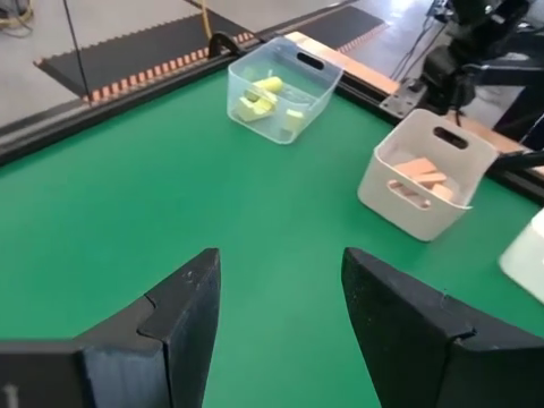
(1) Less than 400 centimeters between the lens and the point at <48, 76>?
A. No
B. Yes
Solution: B
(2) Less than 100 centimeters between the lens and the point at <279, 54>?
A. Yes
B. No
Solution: A
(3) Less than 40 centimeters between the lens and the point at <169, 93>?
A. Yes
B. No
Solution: B
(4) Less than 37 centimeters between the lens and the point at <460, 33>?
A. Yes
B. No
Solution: B
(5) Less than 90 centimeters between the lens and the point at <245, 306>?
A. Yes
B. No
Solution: A
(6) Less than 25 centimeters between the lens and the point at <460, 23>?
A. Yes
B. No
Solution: B
